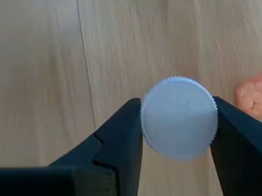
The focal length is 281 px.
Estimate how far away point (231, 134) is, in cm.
8.0
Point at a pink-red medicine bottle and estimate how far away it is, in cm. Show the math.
Location: (179, 118)
Opposite edges: (179, 76), (179, 159)
Size in pixels = 159 - 76 = 83 px
Actual size ~ 2.7 cm
Depth = focal length * actual size / size in pixels = 281 * 2.7 / 83 = 9.1 cm
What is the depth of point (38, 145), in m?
0.282
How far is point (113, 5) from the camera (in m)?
0.169
